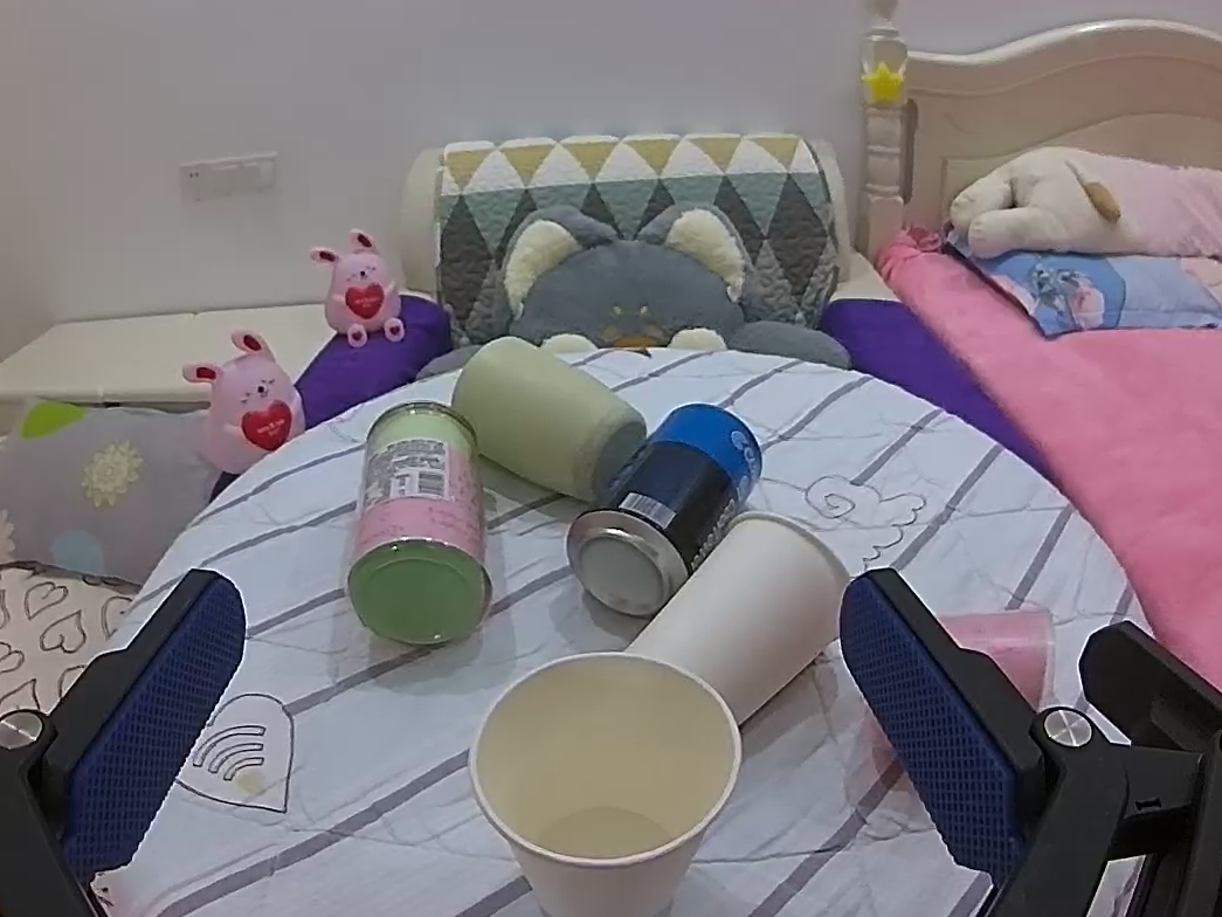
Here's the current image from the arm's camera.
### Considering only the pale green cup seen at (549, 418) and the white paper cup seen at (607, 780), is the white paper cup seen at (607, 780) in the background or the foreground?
the foreground

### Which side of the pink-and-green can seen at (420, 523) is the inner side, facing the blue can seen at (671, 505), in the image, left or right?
right

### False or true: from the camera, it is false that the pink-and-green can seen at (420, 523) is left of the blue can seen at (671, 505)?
false

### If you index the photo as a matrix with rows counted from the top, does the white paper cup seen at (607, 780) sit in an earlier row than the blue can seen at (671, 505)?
no

